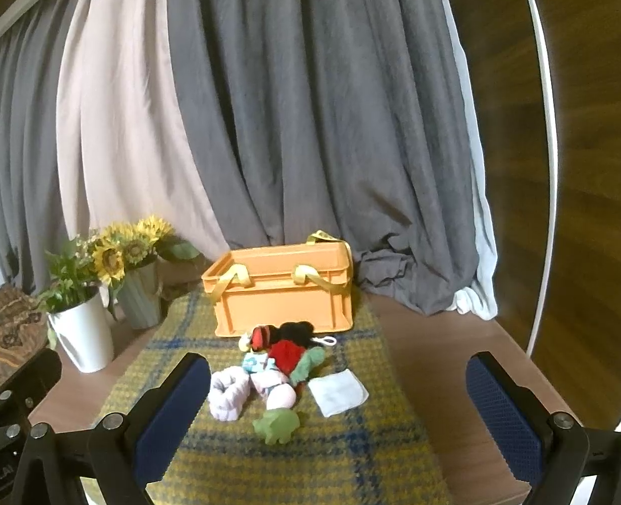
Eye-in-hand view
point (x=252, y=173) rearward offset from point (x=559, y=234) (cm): 37
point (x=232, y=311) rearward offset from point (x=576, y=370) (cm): 31
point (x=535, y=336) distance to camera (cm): 42
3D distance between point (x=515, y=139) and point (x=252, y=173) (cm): 58
